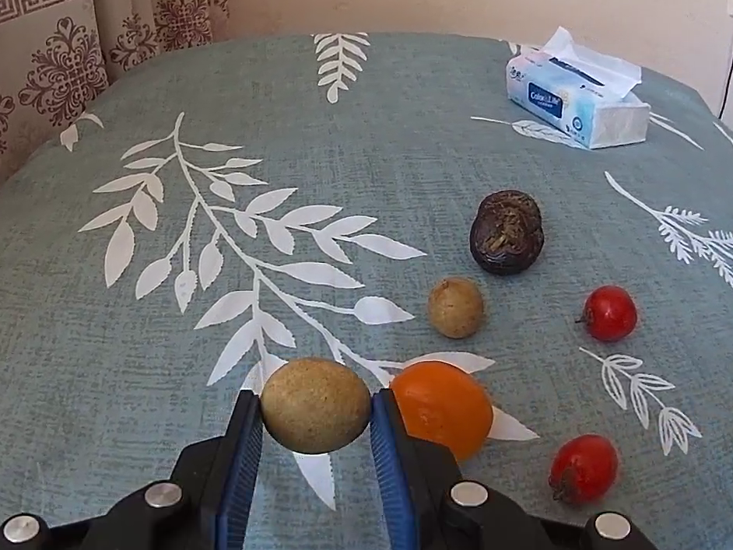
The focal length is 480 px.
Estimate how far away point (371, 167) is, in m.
0.332
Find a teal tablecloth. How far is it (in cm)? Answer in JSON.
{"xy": [88, 391], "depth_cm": 19.7}
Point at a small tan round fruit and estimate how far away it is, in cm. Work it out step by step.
Position in the image: (315, 404)
Endpoints: (261, 406), (370, 406)
Apparent span = 370 - 261 = 109 px
True span ~ 2.7 cm
Distance from the camera = focal length * true span / apparent span = 480 * 2.7 / 109 = 11.9 cm
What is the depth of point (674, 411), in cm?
17.6
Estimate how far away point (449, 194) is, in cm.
30.9
